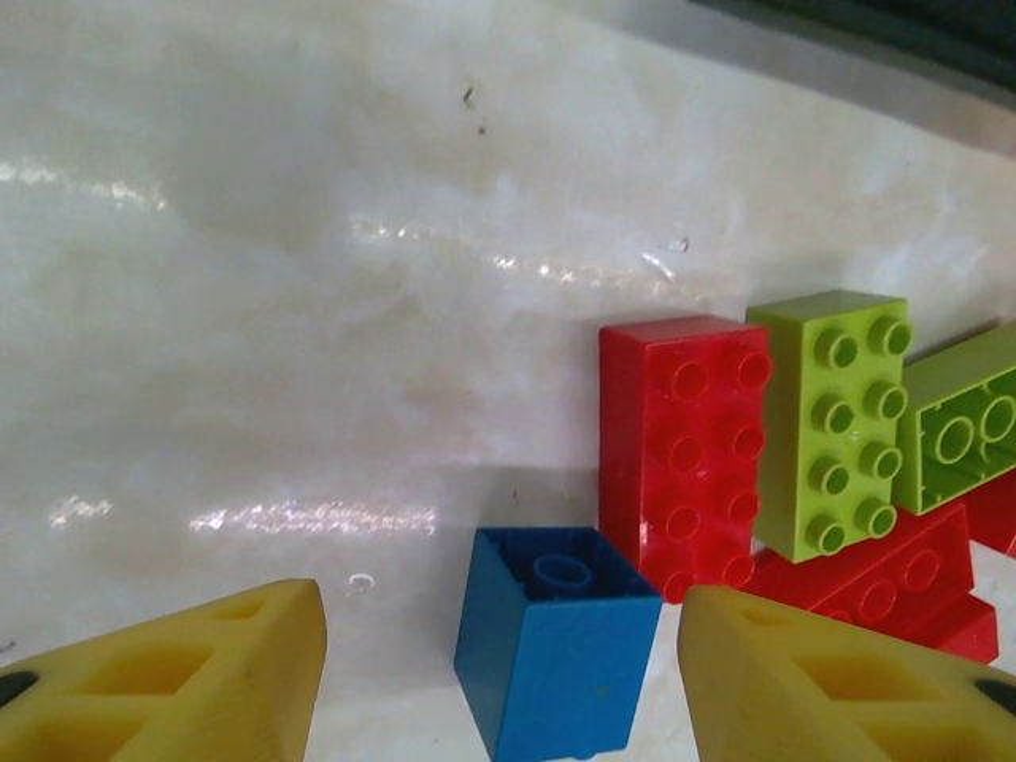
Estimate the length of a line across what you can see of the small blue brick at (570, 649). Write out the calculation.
Physical span: about 4.3 cm
Opposite edges: (460, 631), (646, 662)
Apparent span = sqrt((646 - 460)^2 + (662 - 631)^2) = 189 px
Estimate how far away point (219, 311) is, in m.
0.116
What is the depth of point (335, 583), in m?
0.138
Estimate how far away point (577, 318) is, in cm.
14.1
